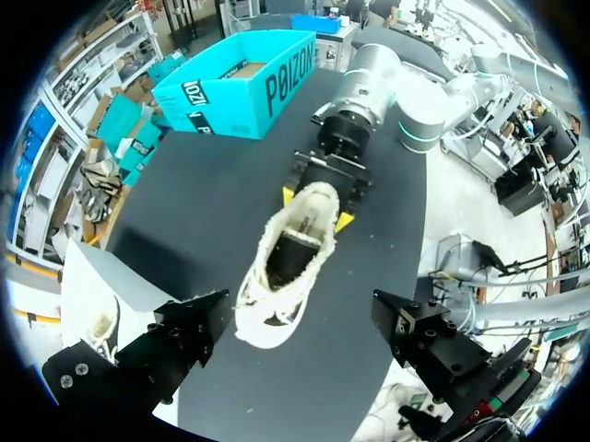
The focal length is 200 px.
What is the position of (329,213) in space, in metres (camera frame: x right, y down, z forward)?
(0.044, -0.021, 0.293)

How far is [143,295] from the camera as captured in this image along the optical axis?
0.216 metres

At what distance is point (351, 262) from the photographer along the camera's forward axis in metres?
0.311

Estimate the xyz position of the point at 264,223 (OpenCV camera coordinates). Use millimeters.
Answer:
(-62, -6, 331)

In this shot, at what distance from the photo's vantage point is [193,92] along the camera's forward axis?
27.1 cm

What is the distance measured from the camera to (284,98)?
0.400 meters

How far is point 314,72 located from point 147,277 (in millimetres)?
743

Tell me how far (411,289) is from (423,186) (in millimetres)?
226

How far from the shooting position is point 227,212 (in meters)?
0.336

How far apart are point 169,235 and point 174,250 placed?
0.121ft

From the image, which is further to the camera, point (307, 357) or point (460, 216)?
point (460, 216)

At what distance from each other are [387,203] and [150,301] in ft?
1.453

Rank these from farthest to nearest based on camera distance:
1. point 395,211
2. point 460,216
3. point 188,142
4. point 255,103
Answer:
point 460,216
point 188,142
point 395,211
point 255,103

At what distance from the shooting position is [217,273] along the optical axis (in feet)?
0.990

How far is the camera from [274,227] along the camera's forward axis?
0.234 meters

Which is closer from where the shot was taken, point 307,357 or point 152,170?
point 307,357

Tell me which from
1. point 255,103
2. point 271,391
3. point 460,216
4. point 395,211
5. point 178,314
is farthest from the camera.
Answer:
point 460,216

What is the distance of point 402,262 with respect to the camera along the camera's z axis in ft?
1.021

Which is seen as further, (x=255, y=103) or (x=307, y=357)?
(x=255, y=103)

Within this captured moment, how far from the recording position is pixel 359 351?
0.866 ft

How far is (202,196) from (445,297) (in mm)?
1164

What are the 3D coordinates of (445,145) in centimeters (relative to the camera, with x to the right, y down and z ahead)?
(133.7, -75.7, 130.7)

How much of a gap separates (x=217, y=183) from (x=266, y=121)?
171 mm
